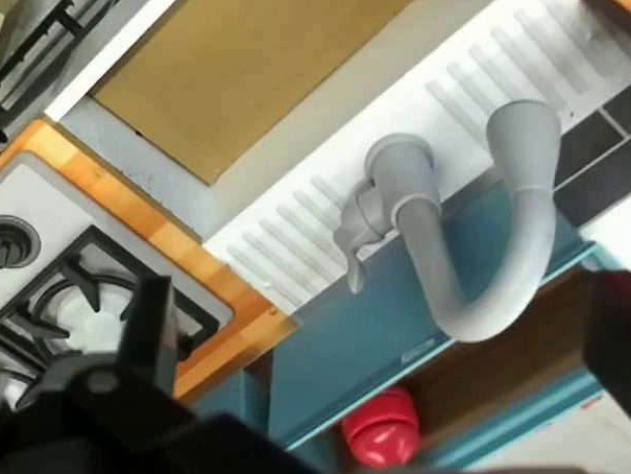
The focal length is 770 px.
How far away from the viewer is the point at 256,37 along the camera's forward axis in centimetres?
62.5

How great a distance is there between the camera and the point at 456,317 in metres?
0.41

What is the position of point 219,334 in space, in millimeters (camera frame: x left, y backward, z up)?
(86, -677, -87)

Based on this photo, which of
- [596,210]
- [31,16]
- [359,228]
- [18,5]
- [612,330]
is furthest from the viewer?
[31,16]

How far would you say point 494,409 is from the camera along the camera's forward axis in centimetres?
51.4

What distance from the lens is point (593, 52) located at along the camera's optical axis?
55.1 centimetres

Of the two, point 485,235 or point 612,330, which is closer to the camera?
point 612,330

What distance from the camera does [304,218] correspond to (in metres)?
0.62

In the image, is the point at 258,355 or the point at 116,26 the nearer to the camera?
the point at 116,26

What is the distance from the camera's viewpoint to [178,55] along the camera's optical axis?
0.62m

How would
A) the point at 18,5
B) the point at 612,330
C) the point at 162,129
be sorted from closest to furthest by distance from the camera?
the point at 612,330 → the point at 162,129 → the point at 18,5

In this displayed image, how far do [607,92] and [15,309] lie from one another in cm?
49.1

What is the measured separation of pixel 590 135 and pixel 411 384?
0.22 meters

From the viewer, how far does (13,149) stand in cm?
56.6

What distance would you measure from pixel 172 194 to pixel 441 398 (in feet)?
0.90

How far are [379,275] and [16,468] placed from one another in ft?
1.56

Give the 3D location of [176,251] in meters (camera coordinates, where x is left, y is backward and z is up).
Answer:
(0.115, -0.624, -0.012)

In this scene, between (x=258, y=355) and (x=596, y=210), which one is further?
(x=258, y=355)

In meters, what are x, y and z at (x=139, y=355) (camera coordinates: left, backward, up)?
(0.029, -0.122, -0.019)

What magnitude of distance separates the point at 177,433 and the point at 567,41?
1.688ft

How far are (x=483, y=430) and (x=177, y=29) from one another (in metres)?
0.38

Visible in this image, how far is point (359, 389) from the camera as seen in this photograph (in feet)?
1.61

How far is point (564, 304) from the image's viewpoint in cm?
51.7
